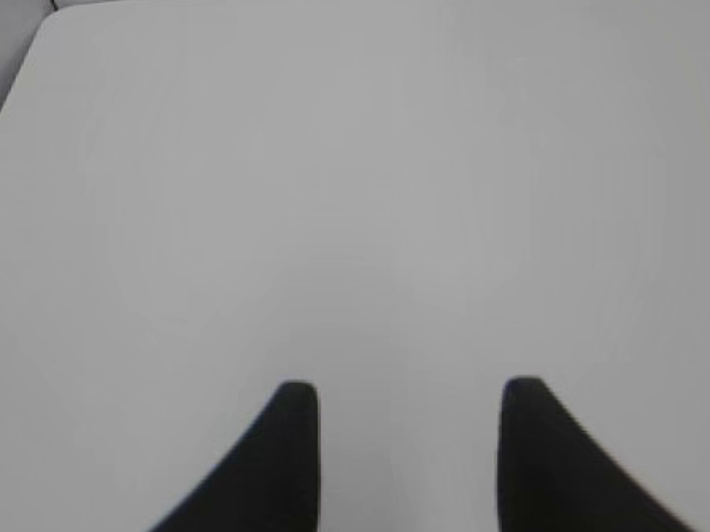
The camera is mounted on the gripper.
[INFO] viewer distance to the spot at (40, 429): 389 millimetres
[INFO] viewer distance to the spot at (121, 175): 508 millimetres
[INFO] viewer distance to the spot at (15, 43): 620 millimetres
